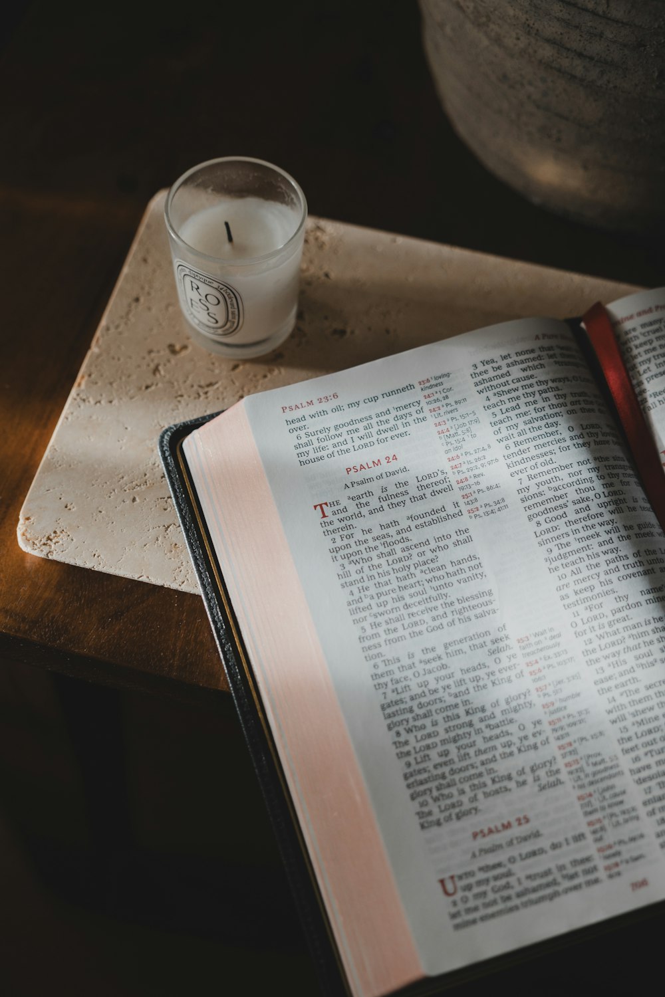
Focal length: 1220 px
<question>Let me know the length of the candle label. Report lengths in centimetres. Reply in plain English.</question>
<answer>Maybe 3.8 cm.</answer>
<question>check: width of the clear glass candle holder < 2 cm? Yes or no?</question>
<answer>no</answer>
